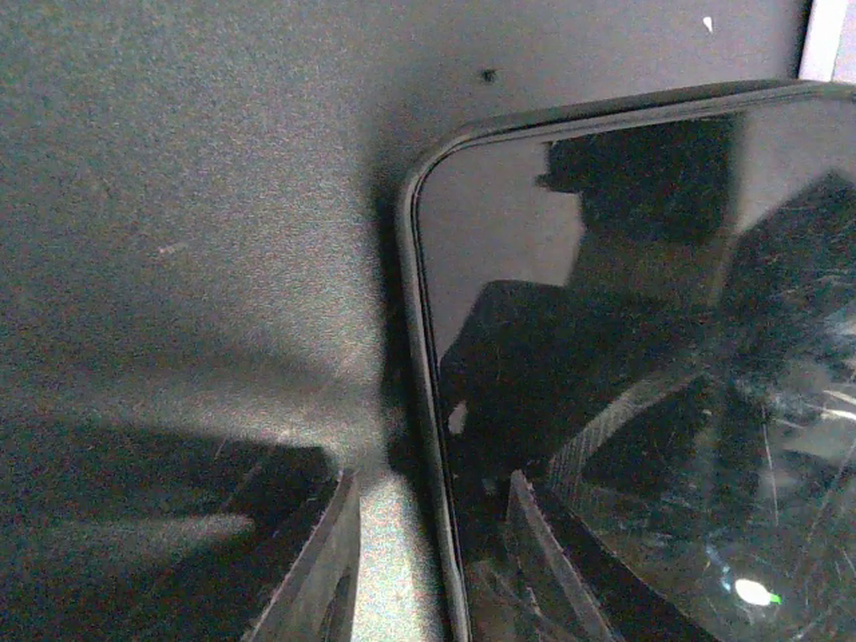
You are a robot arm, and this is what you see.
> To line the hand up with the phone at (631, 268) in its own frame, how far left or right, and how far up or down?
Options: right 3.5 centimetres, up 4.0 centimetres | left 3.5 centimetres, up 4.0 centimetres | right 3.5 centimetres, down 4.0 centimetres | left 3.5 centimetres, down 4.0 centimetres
right 3.5 centimetres, up 4.0 centimetres
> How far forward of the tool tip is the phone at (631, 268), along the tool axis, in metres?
0.018 metres
